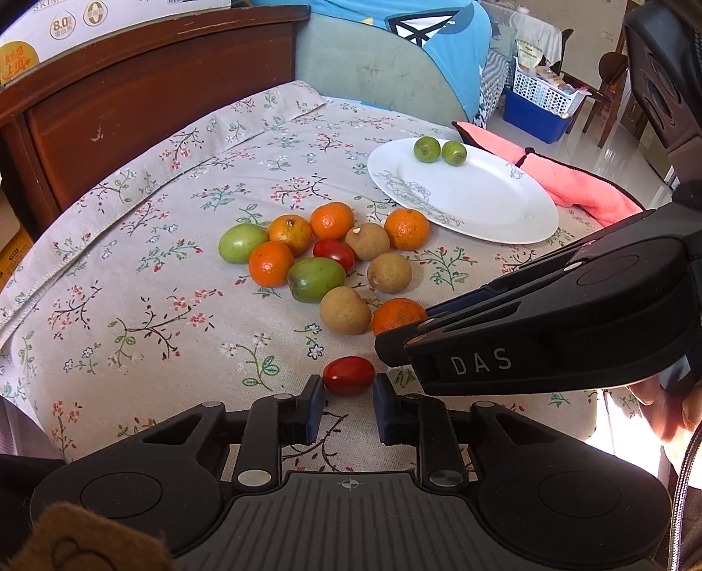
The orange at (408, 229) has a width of 3 cm.
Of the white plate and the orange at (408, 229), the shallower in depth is the orange.
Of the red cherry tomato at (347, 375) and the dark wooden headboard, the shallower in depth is the red cherry tomato.
